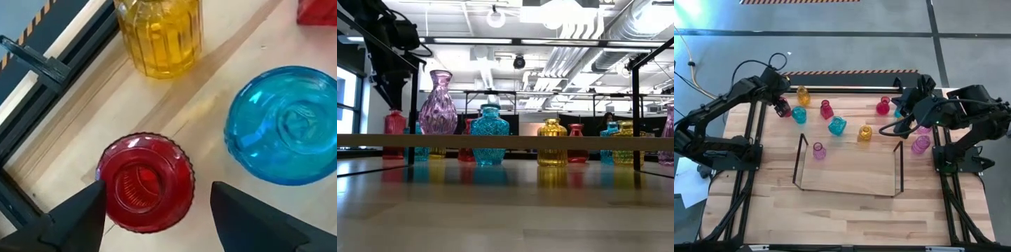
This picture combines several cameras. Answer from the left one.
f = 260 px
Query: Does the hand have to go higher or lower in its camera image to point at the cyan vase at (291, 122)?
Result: Up
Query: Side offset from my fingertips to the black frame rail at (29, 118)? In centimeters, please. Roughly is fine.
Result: Left 12 cm
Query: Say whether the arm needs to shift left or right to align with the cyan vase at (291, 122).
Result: Right
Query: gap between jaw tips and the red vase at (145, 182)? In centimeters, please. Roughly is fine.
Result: Around 1 cm
